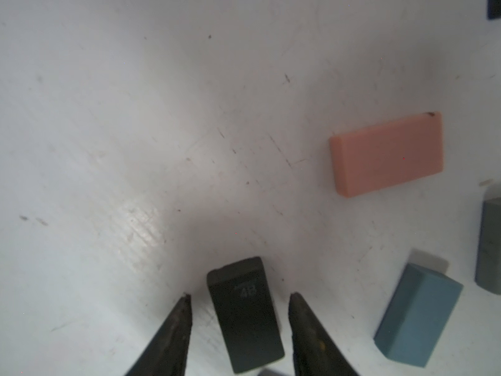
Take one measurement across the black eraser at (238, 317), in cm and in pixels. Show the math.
Real size: about 2.4 cm
Edges: (219, 323), (273, 307)
Size in pixels = sqrt((273 - 219)^2 + (323 - 307)^2) = 56 px
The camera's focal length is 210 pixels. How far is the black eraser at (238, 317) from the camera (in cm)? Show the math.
Distance from the camera = focal length * real size / size in pixels = 210 * 2.4 / 56 = 9.0 cm
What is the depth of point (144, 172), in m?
0.085
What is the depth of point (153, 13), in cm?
7.6
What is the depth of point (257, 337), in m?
0.092
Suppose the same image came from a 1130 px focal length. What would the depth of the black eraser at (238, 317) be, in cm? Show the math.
Distance from the camera = focal length * real size / size in pixels = 1130 * 2.4 / 56 = 48.4 cm
